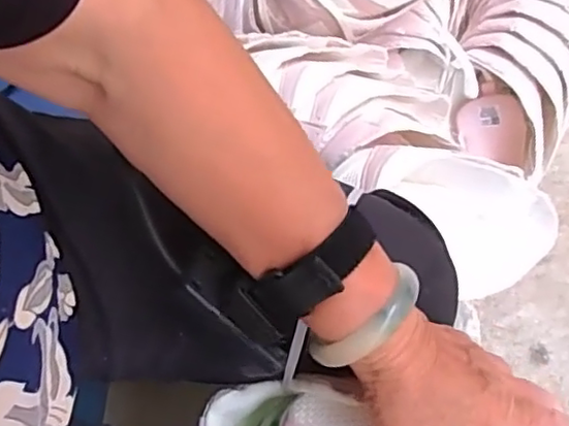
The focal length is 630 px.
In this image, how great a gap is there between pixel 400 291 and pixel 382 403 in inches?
2.30

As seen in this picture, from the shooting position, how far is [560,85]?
71.4 cm

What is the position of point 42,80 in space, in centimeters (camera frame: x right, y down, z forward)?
(-10.1, -5.5, 27.0)

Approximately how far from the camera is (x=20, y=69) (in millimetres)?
262

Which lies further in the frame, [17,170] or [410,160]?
[410,160]

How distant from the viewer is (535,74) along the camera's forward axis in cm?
71.2

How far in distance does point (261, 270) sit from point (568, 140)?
0.67 metres

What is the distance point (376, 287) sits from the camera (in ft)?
0.99

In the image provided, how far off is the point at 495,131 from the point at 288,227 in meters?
0.54

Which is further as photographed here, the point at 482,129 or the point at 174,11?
the point at 482,129

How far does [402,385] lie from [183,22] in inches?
7.66

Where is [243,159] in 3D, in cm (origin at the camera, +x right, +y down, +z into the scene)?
(-1.7, -2.3, 26.8)

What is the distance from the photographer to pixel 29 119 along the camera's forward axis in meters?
0.40

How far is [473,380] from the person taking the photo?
0.32 meters

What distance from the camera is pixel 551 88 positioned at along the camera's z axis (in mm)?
717

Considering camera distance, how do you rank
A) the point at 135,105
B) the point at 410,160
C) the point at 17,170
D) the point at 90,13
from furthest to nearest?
1. the point at 410,160
2. the point at 17,170
3. the point at 135,105
4. the point at 90,13

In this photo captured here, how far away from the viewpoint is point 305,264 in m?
0.28

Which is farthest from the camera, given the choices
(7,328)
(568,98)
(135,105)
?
(568,98)

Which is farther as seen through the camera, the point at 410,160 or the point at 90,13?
the point at 410,160

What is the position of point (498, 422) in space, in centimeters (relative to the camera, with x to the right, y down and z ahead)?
(11.0, 10.8, 32.1)

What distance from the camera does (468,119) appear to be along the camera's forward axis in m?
0.76

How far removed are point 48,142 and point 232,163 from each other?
167mm
